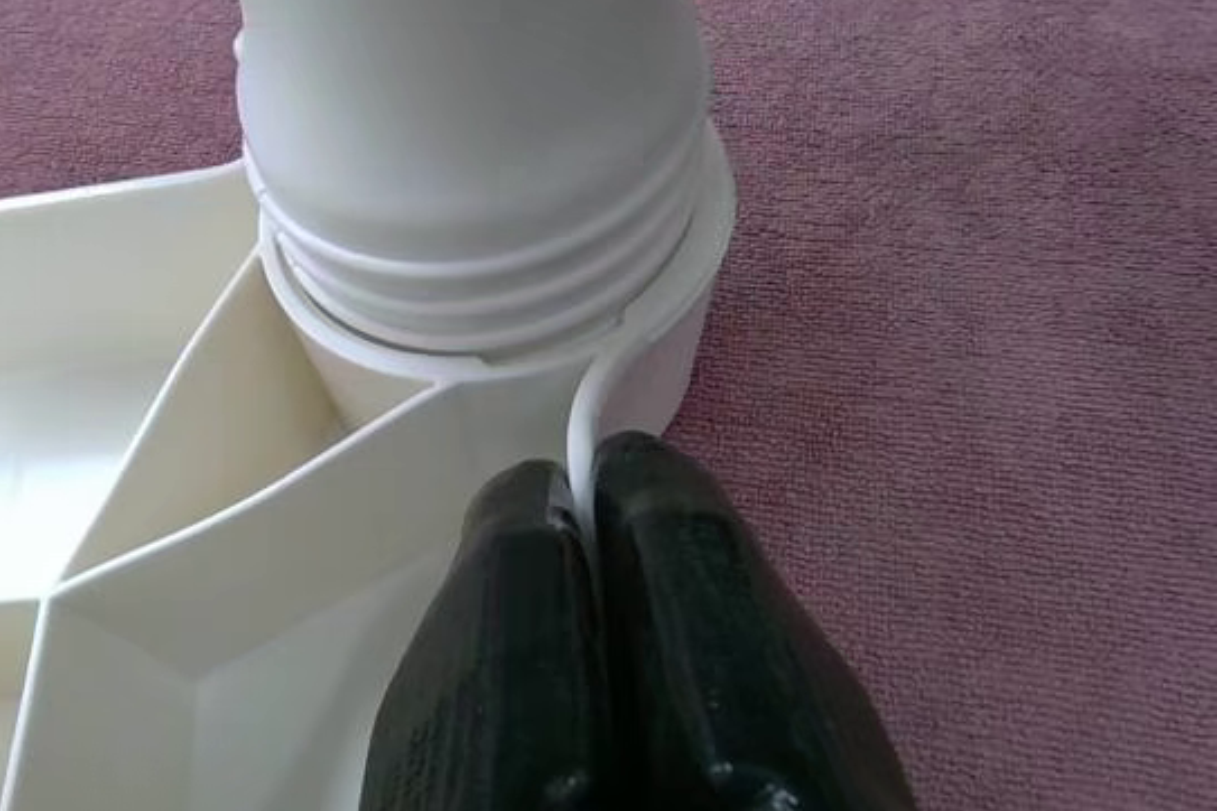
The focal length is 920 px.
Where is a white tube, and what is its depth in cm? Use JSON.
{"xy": [471, 86], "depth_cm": 9.1}
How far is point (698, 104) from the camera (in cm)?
10.9
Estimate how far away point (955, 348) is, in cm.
16.4
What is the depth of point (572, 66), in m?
0.09
